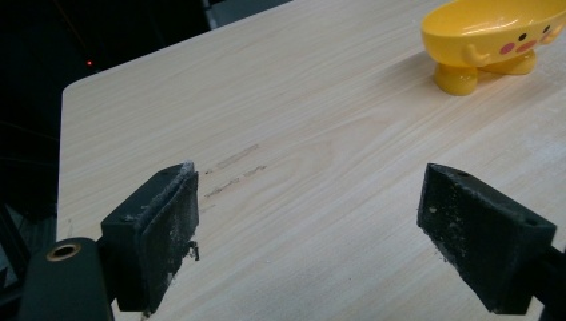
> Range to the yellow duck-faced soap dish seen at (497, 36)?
approximately 8.7 in
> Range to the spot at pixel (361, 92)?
approximately 11.4 in
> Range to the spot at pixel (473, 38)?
approximately 8.8 in
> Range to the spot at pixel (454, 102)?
approximately 10.2 in
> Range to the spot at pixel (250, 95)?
approximately 12.6 in
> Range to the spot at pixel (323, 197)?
approximately 8.4 in
